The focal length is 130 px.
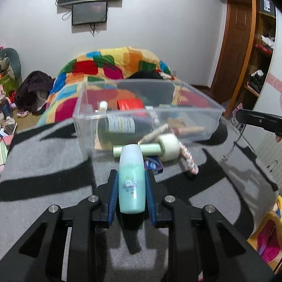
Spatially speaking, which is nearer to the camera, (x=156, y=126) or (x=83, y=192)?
(x=83, y=192)

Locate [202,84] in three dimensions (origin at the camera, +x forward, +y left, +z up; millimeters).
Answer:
(2227, -1206, 1070)

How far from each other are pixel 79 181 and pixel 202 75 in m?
2.580

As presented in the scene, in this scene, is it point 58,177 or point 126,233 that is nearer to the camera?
point 126,233

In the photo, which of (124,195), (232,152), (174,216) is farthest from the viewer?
(232,152)

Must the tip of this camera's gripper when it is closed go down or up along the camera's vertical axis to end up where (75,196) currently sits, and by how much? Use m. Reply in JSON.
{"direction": "down", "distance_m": 0.036}

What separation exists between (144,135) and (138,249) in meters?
0.153

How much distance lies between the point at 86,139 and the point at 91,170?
0.044m

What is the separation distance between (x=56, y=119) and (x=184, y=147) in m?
0.392

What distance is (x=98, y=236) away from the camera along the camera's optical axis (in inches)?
4.30

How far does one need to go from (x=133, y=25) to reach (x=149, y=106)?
1584 millimetres

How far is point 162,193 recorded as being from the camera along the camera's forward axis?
0.285 feet

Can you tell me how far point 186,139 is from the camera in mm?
237

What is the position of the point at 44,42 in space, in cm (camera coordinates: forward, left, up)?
(92.9, 110.8, 117.4)

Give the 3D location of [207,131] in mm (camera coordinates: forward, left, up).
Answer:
(242, -134, 19)

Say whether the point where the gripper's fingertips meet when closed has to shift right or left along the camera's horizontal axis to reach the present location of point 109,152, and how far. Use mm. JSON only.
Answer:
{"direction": "left", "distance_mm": 39}

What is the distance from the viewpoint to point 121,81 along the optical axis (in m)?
0.280

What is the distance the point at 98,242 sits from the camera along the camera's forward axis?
10.3 centimetres

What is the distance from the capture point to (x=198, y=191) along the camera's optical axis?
164 mm

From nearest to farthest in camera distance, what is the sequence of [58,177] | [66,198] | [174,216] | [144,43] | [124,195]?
[174,216] < [124,195] < [66,198] < [58,177] < [144,43]

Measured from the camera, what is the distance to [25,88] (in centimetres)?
57.5

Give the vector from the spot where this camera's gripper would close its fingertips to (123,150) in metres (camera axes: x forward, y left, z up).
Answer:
(0.012, 0.010, 0.023)

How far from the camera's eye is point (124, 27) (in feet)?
3.842

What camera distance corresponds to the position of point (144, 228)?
123 mm

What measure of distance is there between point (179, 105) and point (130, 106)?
0.158 metres

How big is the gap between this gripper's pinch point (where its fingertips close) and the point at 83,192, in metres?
0.073

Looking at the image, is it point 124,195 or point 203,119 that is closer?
point 124,195
